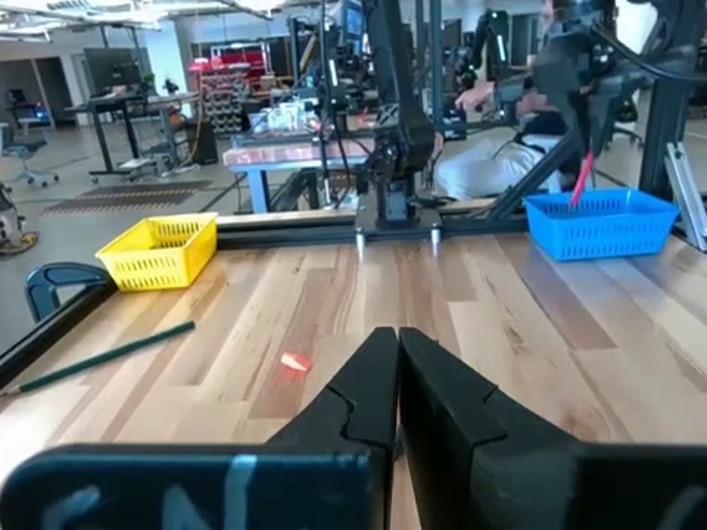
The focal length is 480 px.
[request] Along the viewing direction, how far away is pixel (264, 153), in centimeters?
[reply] Pixel (264, 153) sits about 171.2 centimeters away.
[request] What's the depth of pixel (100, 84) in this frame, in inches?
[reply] I'd estimate 171.8 inches.
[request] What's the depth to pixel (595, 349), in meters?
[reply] 0.403 meters.
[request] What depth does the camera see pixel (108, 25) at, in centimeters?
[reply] Estimated at 433.4 centimeters.
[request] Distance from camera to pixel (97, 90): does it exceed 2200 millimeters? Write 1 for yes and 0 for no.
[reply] 1
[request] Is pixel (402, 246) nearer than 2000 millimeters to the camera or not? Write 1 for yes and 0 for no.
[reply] 1
